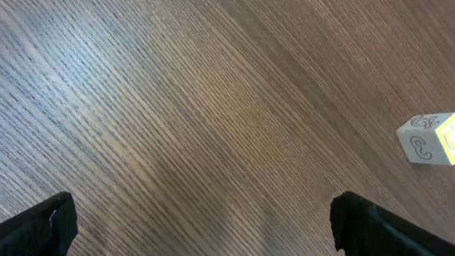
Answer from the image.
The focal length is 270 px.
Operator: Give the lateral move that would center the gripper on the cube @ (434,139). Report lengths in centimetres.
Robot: 16.5 cm to the right.
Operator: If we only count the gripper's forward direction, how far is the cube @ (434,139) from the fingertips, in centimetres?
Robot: Approximately 9.6 cm.
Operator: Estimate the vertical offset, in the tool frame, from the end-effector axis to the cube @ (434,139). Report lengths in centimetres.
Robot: 3.2 cm down.
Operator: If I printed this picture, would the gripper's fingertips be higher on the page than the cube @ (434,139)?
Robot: No.
